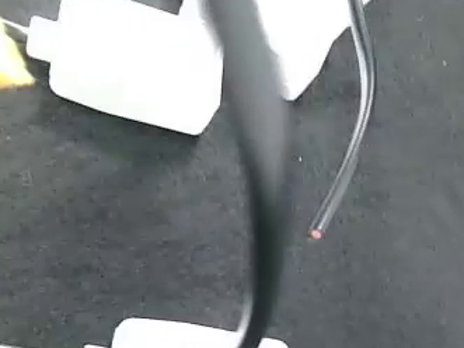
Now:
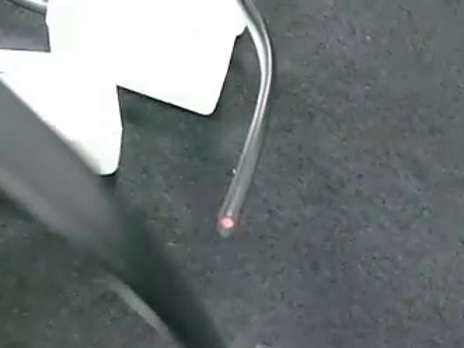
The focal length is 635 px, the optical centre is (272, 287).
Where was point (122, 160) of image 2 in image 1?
[209, 125]
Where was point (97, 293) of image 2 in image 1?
[161, 239]
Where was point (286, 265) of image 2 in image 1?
[324, 255]
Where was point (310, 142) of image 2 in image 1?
[370, 148]
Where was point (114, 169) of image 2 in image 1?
[199, 131]
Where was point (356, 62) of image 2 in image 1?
[428, 83]
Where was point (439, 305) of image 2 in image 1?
[441, 321]
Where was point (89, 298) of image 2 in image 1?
[154, 241]
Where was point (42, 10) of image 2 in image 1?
out of view
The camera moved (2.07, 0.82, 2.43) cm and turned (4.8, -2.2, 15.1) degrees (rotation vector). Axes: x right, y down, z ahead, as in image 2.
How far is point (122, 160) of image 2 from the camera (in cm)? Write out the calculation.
In image 1: (209, 125)
Lens distortion: small
With the camera's turn undone = (209, 125) rotated by (-4.8, 2.2, -15.1) degrees = (202, 199)
Parallax in x = 202 - 122 = 80 px
Pixels from centre = 202 - 272 = -70 px
Depth = (focal length * move right - pixels from centre * move ahead) / parallax = (635 * 2.07 - (-70) * 2.43) / 80 = (1314.45 - (-170.1)) / 80 = 1484.55 / 80 = 18.6 cm
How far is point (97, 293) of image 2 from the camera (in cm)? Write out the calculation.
In image 1: (161, 239)
Lens distortion: small
With the camera's turn undone = (161, 239) rotated by (-4.8, 2.2, -15.1) degrees = (184, 319)
Parallax in x = 184 - 97 = 87 px
Pixels from centre = 184 - 272 = -88 px
Depth = (focal length * move right - pixels from centre * move ahead) / parallax = (635 * 2.07 - (-88) * 2.43) / 87 = (1314.45 - (-213.84)) / 87 = 1528.29 / 87 = 17.6 cm
